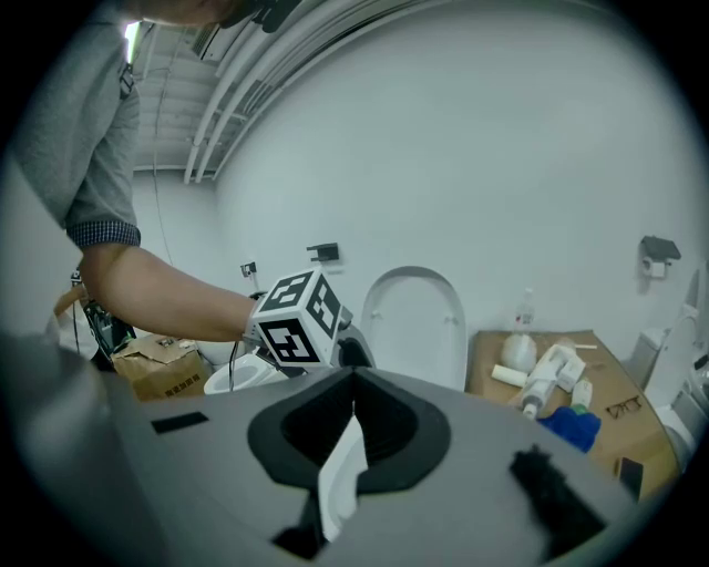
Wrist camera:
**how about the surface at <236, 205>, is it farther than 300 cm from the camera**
No

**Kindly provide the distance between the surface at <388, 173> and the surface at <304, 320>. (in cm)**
81

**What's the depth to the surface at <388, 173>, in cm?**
70

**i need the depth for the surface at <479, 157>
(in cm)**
49

